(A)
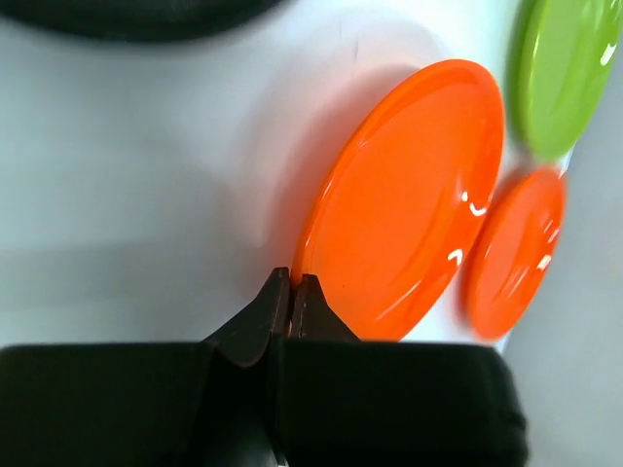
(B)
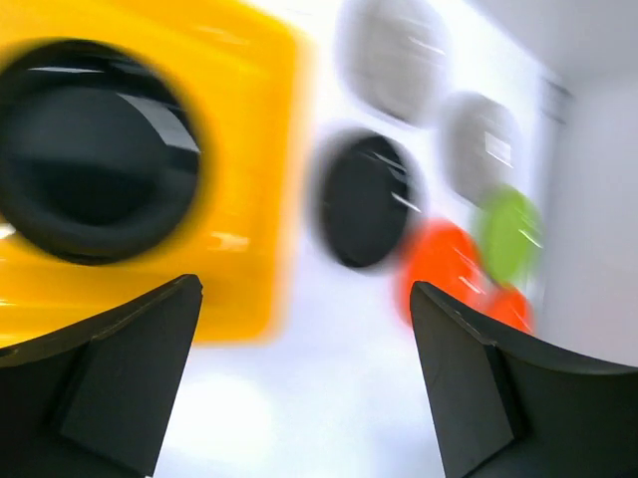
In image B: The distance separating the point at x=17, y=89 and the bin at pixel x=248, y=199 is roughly 16.7cm.
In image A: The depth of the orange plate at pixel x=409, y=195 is 19.5cm.
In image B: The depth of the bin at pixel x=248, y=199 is 32.8cm.
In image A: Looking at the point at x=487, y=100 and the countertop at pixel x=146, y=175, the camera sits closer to the countertop at pixel x=146, y=175.
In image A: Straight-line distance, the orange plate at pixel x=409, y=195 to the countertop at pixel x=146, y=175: 12.7cm.
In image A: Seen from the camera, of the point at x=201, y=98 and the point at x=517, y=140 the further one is the point at x=517, y=140.
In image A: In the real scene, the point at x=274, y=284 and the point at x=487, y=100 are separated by 14.6cm, point to point.
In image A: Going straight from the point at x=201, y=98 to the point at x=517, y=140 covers 23.9cm.
